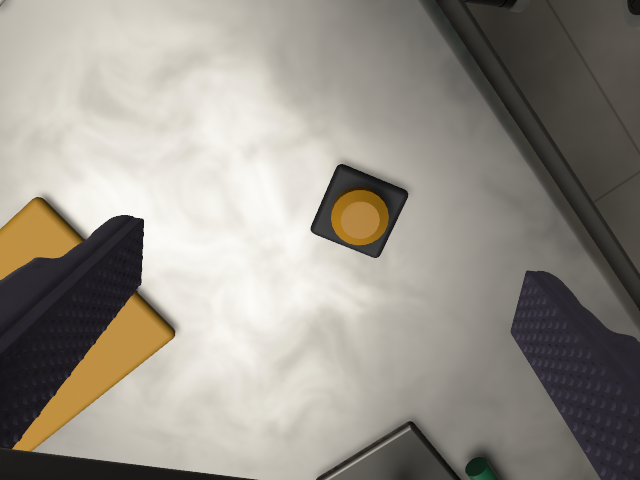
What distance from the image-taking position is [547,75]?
3.890ft

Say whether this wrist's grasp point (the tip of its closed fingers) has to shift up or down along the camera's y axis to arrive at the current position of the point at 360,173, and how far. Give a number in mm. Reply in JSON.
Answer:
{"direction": "up", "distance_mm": 54}

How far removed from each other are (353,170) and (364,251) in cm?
5.4

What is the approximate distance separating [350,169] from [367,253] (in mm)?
57

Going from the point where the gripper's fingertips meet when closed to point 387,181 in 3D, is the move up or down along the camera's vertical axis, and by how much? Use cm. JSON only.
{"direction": "up", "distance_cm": 5.0}

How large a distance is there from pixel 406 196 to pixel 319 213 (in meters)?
0.06

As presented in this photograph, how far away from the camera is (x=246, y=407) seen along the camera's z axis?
44.5 cm

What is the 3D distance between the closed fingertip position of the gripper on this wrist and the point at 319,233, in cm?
18.7

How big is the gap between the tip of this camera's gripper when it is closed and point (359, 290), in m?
0.21

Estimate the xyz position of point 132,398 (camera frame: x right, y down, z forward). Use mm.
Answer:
(-137, 116, 444)

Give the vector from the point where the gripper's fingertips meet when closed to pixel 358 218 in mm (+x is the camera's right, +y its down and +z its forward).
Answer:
(20, -26, 167)

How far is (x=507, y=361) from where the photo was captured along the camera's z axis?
43.0 centimetres

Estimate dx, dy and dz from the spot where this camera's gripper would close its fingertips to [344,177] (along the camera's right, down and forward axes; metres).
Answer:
(0.011, -0.052, 0.174)

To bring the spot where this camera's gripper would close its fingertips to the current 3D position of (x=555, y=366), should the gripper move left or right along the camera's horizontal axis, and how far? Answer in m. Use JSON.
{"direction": "right", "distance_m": 0.063}

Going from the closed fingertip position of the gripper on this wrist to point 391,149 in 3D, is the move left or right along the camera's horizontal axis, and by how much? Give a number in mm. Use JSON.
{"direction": "right", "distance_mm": 41}

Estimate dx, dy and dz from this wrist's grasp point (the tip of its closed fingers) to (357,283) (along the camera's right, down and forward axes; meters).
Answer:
(0.021, 0.017, 0.205)

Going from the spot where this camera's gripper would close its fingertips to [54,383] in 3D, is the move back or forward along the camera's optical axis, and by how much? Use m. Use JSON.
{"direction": "back", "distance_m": 0.065}

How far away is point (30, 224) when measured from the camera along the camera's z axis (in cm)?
39.3

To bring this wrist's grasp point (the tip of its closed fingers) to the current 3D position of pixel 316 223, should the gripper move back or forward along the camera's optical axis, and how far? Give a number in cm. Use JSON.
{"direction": "forward", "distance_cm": 18.4}

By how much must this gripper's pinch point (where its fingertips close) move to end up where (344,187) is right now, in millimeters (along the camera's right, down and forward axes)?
(11, -46, 176)
